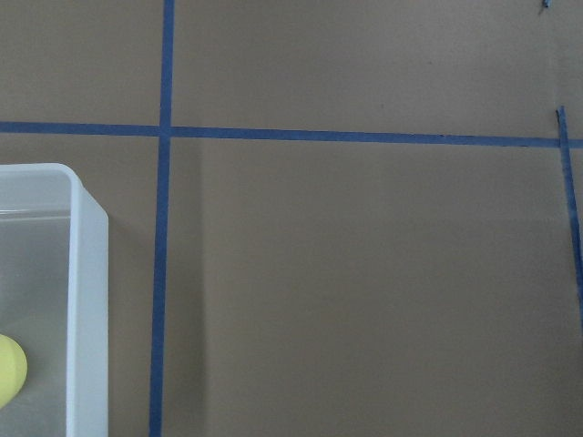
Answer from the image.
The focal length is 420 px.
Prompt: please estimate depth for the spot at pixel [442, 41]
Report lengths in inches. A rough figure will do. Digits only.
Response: 17

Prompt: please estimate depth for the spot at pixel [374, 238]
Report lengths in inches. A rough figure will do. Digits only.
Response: 15

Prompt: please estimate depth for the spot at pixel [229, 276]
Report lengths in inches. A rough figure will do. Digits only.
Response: 15

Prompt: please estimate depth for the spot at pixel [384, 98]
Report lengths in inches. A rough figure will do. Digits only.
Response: 16

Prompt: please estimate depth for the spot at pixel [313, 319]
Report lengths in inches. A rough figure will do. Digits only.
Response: 15

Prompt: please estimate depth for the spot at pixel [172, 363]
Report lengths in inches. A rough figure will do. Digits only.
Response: 14

